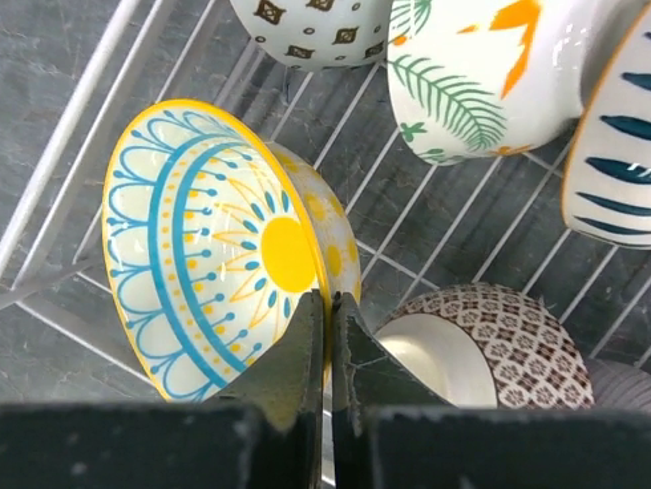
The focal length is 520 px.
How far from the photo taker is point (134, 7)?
0.547 ft

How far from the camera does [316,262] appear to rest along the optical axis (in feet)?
0.457

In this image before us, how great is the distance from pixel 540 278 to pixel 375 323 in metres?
0.107

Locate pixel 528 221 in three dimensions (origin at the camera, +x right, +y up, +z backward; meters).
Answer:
(0.124, 0.014, -0.314)

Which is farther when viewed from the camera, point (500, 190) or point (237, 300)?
point (500, 190)

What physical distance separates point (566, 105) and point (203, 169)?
0.452 feet

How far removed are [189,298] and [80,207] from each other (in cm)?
14.4

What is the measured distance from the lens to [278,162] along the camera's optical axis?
145 mm

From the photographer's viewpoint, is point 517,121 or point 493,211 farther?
point 493,211

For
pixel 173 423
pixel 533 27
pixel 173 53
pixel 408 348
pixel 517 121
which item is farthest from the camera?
pixel 173 53

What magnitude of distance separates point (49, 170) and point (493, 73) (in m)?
0.155

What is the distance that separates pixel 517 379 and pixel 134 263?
0.528 ft

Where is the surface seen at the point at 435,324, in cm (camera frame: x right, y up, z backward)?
(4.6, -3.4, -21.8)

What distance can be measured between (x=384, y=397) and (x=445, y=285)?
0.837ft

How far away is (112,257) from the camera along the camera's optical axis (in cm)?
21.3

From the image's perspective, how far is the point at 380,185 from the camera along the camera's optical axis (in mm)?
314

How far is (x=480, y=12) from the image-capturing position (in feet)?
0.559

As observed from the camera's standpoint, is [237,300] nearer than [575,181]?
No

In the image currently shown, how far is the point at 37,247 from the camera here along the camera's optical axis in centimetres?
21.6

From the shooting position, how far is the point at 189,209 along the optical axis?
0.217 meters

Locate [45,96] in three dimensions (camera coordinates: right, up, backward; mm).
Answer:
(-168, 89, -313)

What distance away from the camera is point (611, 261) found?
0.316 meters

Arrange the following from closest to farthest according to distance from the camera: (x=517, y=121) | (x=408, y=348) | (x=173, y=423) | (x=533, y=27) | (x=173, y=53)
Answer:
1. (x=173, y=423)
2. (x=533, y=27)
3. (x=517, y=121)
4. (x=408, y=348)
5. (x=173, y=53)
